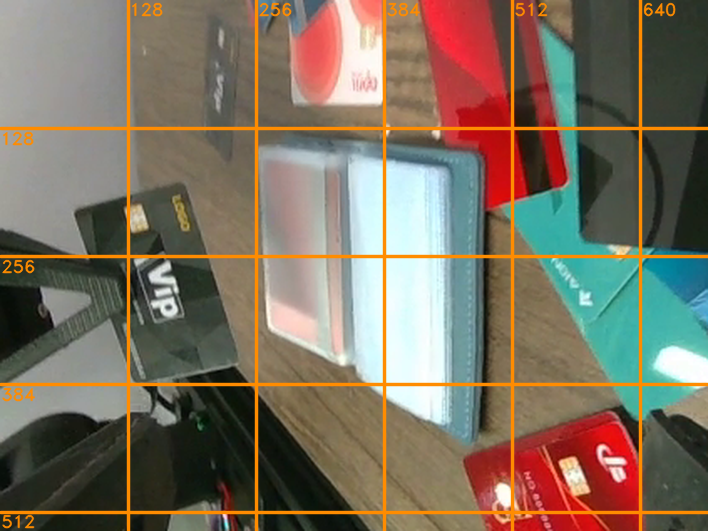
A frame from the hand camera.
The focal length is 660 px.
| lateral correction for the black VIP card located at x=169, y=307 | 10 centimetres left |
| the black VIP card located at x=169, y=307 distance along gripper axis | 17 centimetres |
